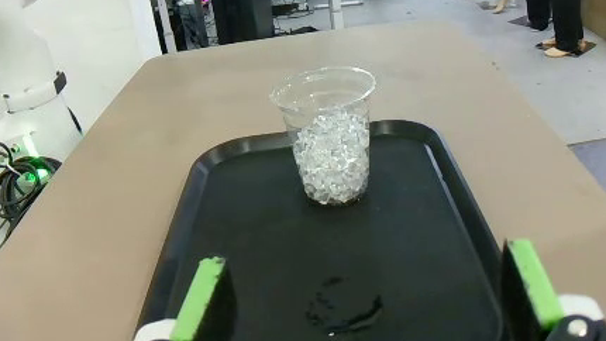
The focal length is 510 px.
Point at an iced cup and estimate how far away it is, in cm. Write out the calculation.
Location: (327, 133)
Endpoints: (324, 68), (324, 205)
Size in pixels = 205 - 68 = 137 px
Physical size ≈ 11.7 cm
Depth = focal length × physical size / size in pixels = 510 × 11.7 / 137 = 43.6 cm
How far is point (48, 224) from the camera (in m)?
0.469
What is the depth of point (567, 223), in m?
0.358
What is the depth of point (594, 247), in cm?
32.7
